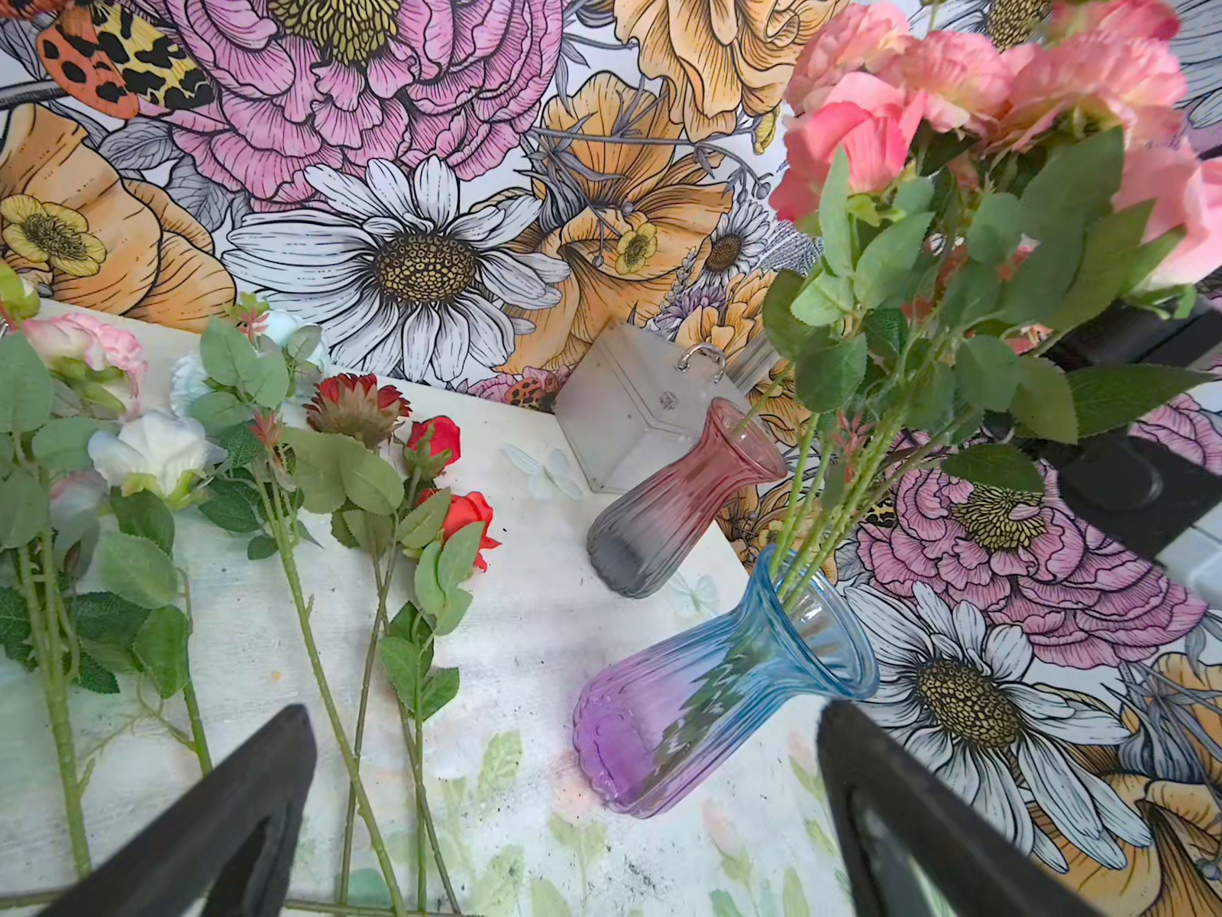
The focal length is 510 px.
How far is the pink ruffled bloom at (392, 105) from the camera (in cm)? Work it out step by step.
Real size ≈ 25.6 cm
Edges: (211, 105), (537, 105)
Size in pixels = 537 − 211 = 326 px
Distance = focal length × real size / size in pixels = 510 × 25.6 / 326 = 40.0 cm
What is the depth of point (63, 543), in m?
0.298
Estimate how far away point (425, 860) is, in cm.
31.1
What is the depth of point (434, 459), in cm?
49.0
